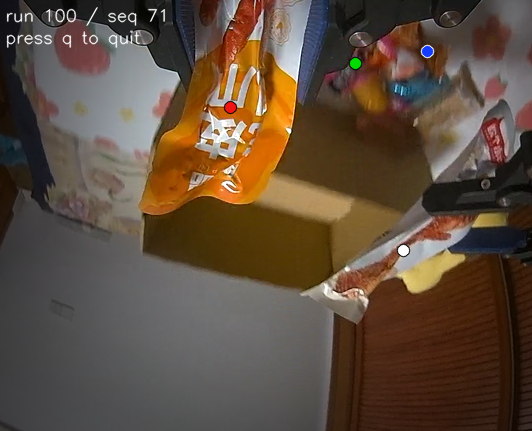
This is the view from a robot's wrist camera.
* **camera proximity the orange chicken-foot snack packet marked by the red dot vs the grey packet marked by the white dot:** the orange chicken-foot snack packet
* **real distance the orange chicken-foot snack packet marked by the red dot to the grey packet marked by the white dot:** 5.1 inches
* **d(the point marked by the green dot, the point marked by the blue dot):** 2.9 inches
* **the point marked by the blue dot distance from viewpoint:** 8.8 inches
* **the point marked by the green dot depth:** 9.7 inches
